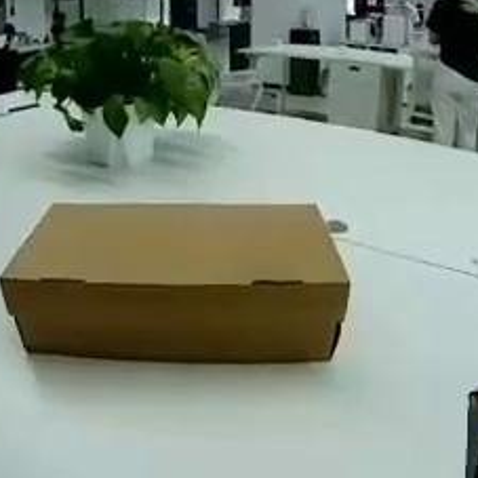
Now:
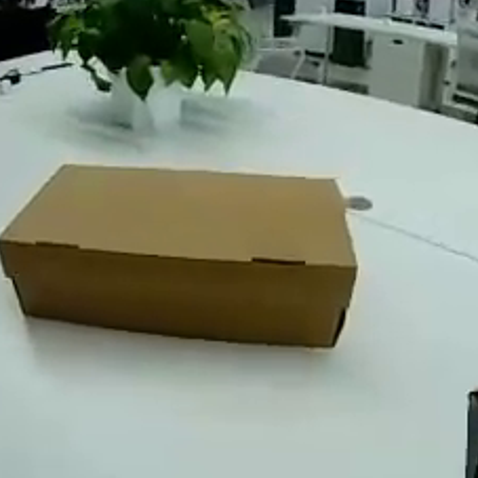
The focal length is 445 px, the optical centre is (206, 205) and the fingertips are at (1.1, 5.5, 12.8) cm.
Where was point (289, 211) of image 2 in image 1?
[277, 236]
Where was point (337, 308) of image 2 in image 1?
[334, 323]
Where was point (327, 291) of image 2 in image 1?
[323, 308]
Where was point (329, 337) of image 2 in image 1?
[326, 351]
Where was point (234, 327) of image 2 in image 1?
[233, 349]
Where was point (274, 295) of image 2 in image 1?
[273, 316]
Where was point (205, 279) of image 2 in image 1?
[205, 304]
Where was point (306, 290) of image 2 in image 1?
[304, 308]
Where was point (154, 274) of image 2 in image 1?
[156, 303]
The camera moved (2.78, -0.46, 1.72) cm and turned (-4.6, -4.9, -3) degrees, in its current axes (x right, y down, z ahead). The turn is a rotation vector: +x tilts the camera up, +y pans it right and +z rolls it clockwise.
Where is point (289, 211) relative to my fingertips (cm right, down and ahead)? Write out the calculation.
In image 1: (277, 236)
Lens distortion: small
Corrected for the turn = (277, 236) rotated by (4.6, 4.9, 3) degrees = (316, 205)
Shift in x = 316 - 289 = 27 px
Pixels from centre = 316 - 206 = 110 px
Depth = (focal length × move right - pixels from centre × move ahead) / shift = (445 × 2.78 - 110 × 1.72) / 27 = (1237.1 - 189.2) / 27 = 1047.9 / 27 = 38.8 cm
Right of the camera ≈ 7.4 cm
Down from the camera ≈ 0.6 cm
Offset = (right, down, depth) - fingertips = (7.4, 0.6, 38.8) - (1.1, 5.5, 12.8) = (6.3, -4.9, 26.0) cm
Between the fingers? no
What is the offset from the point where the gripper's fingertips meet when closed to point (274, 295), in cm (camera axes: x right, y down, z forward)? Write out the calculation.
In image 1: (273, 316)
Lens distortion: small
Corrected for the turn = (273, 316) rotated by (4.6, 4.9, 3) degrees = (306, 284)
Shift in x = 306 - 274 = 32 px
Pixels from centre = 306 - 206 = 100 px
Depth = (focal length × move right - pixels from centre × move ahead) / shift = (445 × 2.78 - 100 × 1.72) / 32 = (1237.1 - 172) / 32 = 1065.1 / 32 = 33.3 cm
Right of the camera ≈ 5.3 cm
Down from the camera ≈ 7.0 cm
Offset = (right, down, depth) - fingertips = (5.3, 7.0, 33.3) - (1.1, 5.5, 12.8) = (4.2, 1.5, 20.5) cm
Between the fingers? no
